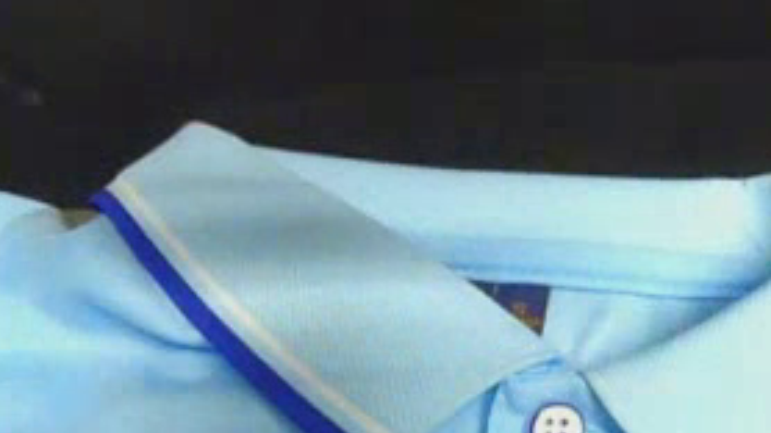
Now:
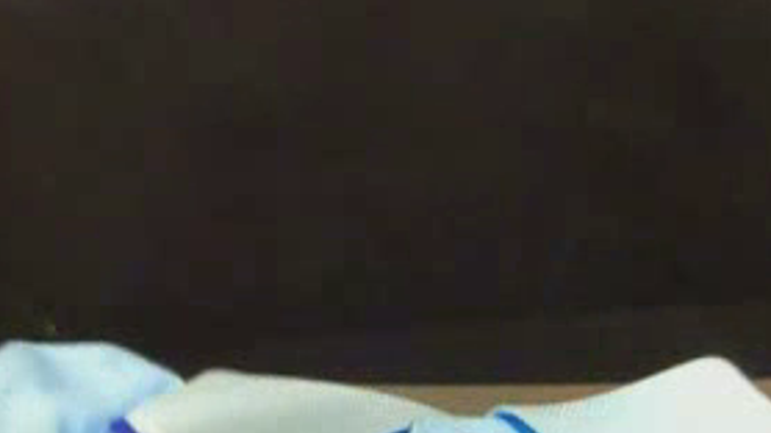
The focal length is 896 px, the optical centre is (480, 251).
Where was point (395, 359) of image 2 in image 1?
[414, 118]
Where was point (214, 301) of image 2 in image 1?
[211, 58]
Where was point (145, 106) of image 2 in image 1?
out of view
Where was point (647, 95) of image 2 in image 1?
out of view
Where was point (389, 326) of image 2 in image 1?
[409, 85]
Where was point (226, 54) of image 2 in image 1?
out of view
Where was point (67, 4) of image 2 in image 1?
out of view
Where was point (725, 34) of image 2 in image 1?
out of view
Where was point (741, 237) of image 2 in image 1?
out of view
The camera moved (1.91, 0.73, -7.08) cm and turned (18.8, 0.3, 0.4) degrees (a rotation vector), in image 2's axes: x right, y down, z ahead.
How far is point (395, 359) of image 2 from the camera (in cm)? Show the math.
In image 1: (414, 118)
Lens distortion: too large to triangulate
Depth: about 81.6 cm
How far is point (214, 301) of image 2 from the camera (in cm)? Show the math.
In image 1: (211, 58)
Lens distortion: too large to triangulate
Depth: about 77.3 cm
